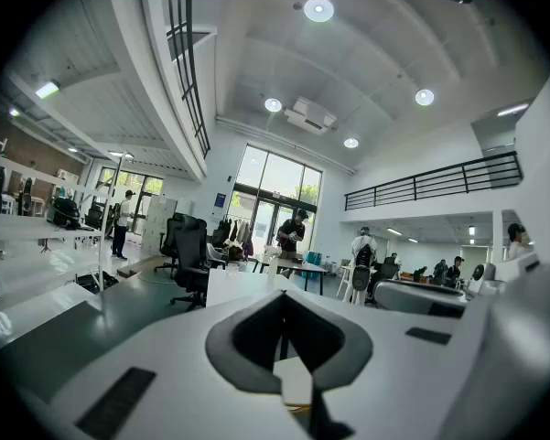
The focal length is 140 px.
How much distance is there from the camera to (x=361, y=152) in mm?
5177

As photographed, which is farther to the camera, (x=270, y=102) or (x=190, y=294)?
(x=270, y=102)

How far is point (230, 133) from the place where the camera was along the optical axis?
4671 mm

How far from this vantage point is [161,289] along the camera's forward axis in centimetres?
158.9

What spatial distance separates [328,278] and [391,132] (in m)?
6.051

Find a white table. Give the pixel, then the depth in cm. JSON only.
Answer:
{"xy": [228, 283], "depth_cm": 88.3}

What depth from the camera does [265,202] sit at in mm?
5168

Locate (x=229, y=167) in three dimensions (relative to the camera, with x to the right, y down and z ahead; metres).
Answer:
(-1.618, -1.842, 4.601)

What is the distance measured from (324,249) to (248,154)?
4.864 metres

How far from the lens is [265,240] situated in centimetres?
508.2

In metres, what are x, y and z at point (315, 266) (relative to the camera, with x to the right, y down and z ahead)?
(0.727, 0.849, 2.366)

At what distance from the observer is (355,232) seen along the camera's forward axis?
5.862 metres

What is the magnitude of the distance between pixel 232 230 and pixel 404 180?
19.021 feet

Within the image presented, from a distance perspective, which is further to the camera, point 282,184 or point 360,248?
point 282,184

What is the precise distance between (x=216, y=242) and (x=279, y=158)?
4051 millimetres

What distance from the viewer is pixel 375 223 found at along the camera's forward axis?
15.817 feet

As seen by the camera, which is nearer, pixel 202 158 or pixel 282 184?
pixel 202 158

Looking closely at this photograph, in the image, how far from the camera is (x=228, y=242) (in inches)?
172.65
